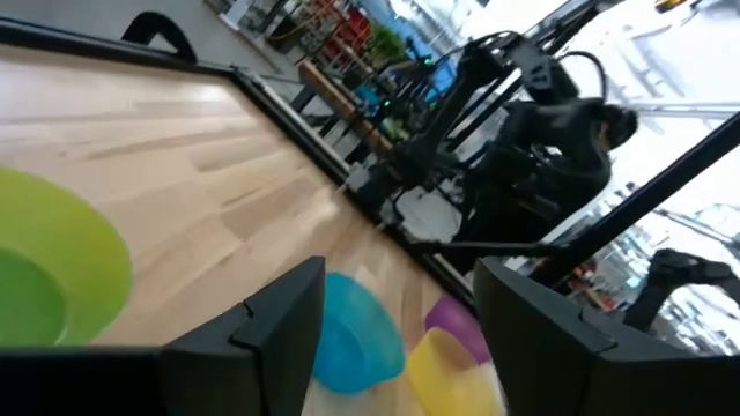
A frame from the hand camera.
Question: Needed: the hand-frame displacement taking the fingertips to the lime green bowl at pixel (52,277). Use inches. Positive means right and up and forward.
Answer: [-8.0, -2.3, 3.9]

